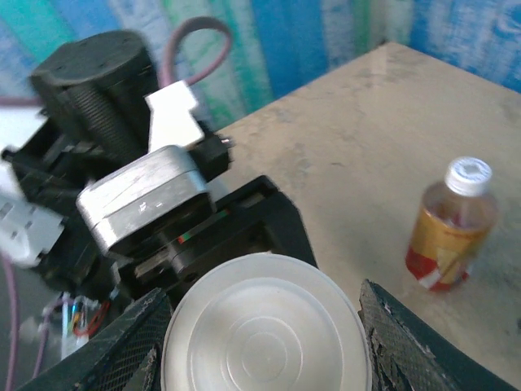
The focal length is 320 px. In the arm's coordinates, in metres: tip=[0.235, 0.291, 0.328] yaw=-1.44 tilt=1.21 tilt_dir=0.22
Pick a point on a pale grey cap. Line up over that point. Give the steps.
Pale grey cap: at (264, 326)
Going straight down, the gripper lands at: (265, 302)
Offset right in the image ≈ 0.002 m
Offset up in the image ≈ -0.009 m
Image right, in the arm's axes = (cos(yaw), sin(yaw)) = (cos(-1.44), sin(-1.44)) = (0.130, -0.991)
Image up, in the arm's axes = (-sin(yaw), cos(yaw)) = (0.991, 0.130)
Move = offset right × image right + offset up × image up = 0.002 × (0.130, -0.991) + (-0.009) × (0.991, 0.130) = (-0.009, -0.003) m
Goal = tip + move = (0.235, 0.291) + (-0.009, -0.003) = (0.226, 0.288) m
Distance to move = √((-0.009)² + (-0.003)²) = 0.009 m
Lined up before moving (within 0.02 m)? 0.009 < 0.02, so yes
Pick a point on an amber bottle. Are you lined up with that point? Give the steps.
Amber bottle: at (450, 226)
Going straight down, the gripper lands at: (265, 302)
Offset right in the image ≈ 0.130 m
Offset up in the image ≈ 0.130 m
Image right, in the arm's axes = (cos(yaw), sin(yaw)) = (cos(-1.44), sin(-1.44)) = (0.130, -0.991)
Image up, in the arm's axes = (-sin(yaw), cos(yaw)) = (0.991, 0.130)
Move = offset right × image right + offset up × image up = 0.130 × (0.130, -0.991) + 0.130 × (0.991, 0.130) = (0.146, -0.112) m
Goal = tip + move = (0.235, 0.291) + (0.146, -0.112) = (0.381, 0.179) m
Distance to move = √(0.146² + (-0.112)²) = 0.184 m
Lined up (within 0.02 m)? 0.184 ≥ 0.02, so no
